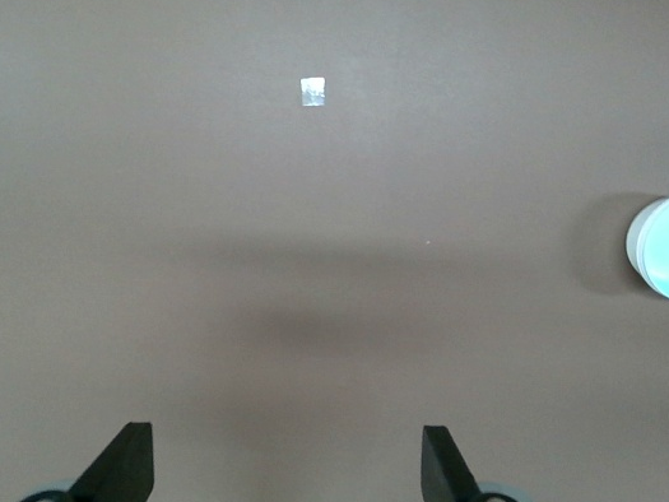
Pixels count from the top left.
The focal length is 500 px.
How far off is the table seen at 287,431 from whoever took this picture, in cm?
In this image, the depth of the table seen at 287,431 is roughly 62.7 cm.
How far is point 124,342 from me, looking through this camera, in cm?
The z-distance from the camera to point 124,342 is 61.7 cm.
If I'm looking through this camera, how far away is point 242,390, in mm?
Point 242,390 is at a depth of 622 mm.
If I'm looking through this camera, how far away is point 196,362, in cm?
Point 196,362 is at a depth of 61.9 cm.
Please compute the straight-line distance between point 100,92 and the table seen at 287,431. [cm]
Taking depth into account, point 100,92 and the table seen at 287,431 are 46.7 cm apart.
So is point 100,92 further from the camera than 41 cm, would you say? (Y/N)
Y
